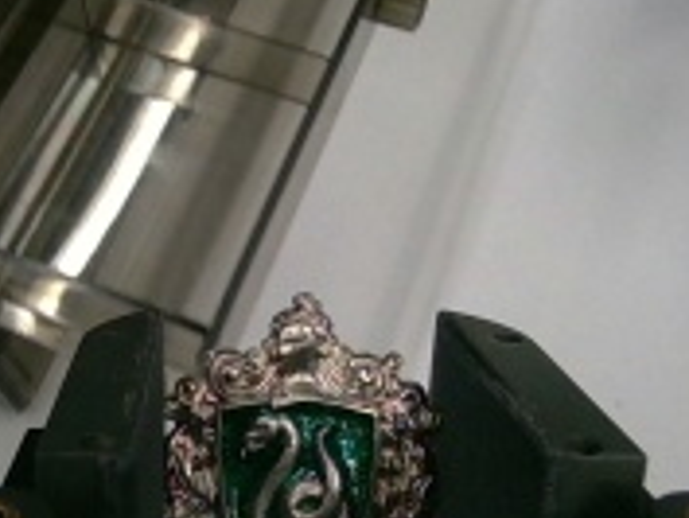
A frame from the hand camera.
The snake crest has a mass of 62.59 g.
Q1. Between pixel (x=223, y=227) and pixel (x=356, y=399), which is at greater depth?
A1. Pixel (x=223, y=227)

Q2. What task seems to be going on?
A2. A gripper seems to be picking up or holding an ornate crest.

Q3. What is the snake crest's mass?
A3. The snake crest's mass is 62.59 g.

Q4. Pixel (x=286, y=29) or the badge at (x=297, y=465): which one is nearer the camera?
A4. The badge at (x=297, y=465)

Q5. How far away does pixel (x=188, y=410) sit from the point where this was shot?
A5. Approx. 0.088 m

Q6. Report the depth value at pixel (x=624, y=68).
A6. Approx. 0.316 m

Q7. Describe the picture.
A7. An ornate silver-coloured crest with a snake on a green background sits between two dark gripper jaws, with a shiny metal object and a pale surface behind.

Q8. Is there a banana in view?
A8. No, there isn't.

